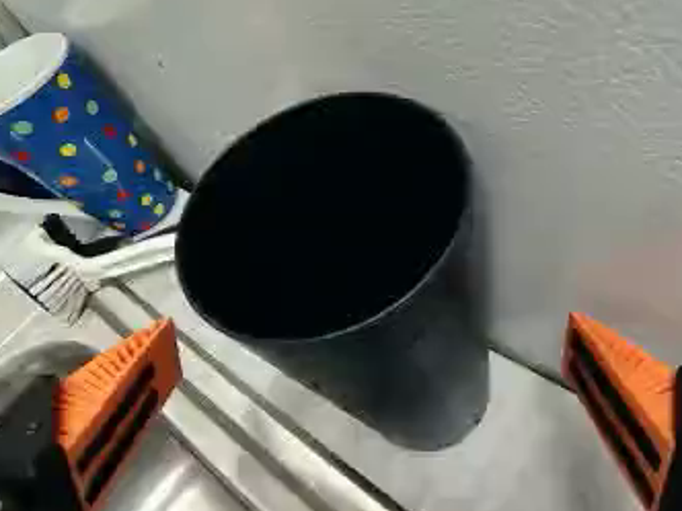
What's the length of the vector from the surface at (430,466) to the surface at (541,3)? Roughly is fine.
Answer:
22 cm.
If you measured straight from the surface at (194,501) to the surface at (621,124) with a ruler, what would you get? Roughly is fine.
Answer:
50 cm.
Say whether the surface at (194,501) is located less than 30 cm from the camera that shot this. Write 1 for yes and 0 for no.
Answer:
0
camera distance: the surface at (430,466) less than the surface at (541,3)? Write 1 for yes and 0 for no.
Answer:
0
